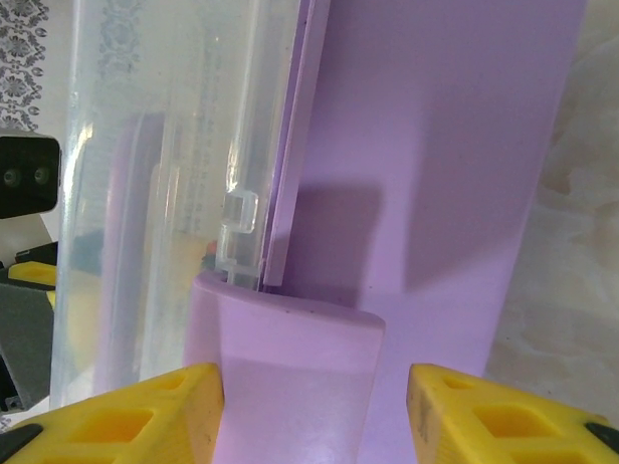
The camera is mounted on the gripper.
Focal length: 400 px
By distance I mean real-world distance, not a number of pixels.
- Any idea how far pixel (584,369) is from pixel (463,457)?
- Around 10.1 cm.
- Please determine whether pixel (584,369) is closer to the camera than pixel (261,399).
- nope
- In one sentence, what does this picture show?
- A close-up from a gripper camera shows two yellow fingers near a purple latch on a clear plastic container with purple parts.
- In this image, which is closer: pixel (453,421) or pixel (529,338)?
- Pretty sure it's pixel (453,421).
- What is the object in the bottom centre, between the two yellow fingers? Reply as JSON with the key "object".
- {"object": "purple plastic latch"}
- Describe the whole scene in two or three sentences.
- Yellow gripper fingers reach in from the bottom of the view toward a clear plastic container with light purple parts. A broad, flat purple surface lies beside it, with a marbled beige surface along the right edge. On the left there are black and yellow parts and a patch of black-and-white floral pattern.
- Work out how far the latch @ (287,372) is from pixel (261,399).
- Close to 0.9 cm.
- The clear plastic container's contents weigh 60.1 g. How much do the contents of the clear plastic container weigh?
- 60.1 g
